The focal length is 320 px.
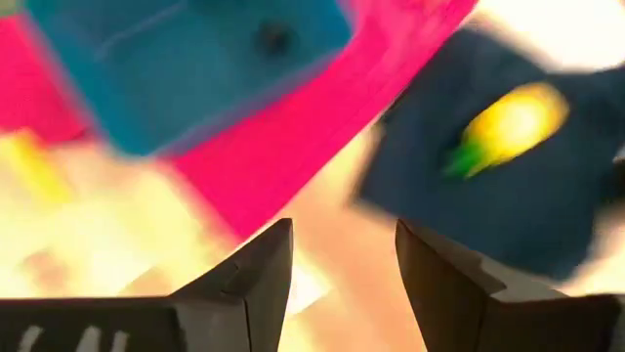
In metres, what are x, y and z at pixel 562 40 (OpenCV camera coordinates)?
(0.219, -0.122, 0.282)

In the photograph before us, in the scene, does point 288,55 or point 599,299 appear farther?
point 288,55

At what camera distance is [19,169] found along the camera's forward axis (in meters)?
0.255

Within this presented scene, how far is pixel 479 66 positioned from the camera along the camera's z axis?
0.273 m

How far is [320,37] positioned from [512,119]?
6.80 inches

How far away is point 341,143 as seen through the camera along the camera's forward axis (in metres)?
0.269

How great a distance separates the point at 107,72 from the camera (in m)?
0.258

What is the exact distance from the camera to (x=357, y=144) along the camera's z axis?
10.63 inches

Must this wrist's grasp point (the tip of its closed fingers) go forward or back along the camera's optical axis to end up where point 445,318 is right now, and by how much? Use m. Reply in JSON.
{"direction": "back", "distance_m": 0.036}

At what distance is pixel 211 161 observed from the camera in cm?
26.3

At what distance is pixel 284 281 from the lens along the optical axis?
0.090m

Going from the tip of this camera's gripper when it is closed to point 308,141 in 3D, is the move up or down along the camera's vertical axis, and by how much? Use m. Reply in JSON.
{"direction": "up", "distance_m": 0.049}

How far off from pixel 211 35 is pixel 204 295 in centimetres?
26.0

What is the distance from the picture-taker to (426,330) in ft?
0.274

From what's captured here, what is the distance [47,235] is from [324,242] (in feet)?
0.738

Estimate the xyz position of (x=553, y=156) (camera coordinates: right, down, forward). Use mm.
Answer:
(205, -18, 275)

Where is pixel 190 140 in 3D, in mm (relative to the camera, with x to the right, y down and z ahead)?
(-106, -30, 261)

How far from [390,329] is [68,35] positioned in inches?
13.97

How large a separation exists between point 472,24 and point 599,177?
6.84 inches

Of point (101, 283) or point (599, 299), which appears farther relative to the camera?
point (101, 283)

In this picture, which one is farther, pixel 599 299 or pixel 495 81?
pixel 495 81

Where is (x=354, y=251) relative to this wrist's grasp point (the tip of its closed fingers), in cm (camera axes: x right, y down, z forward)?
(2.0, 4.4, 15.7)

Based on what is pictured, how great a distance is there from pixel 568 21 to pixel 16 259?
51.2cm

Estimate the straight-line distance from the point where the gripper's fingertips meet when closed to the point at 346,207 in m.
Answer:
0.158

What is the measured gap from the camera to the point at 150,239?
10.13 inches
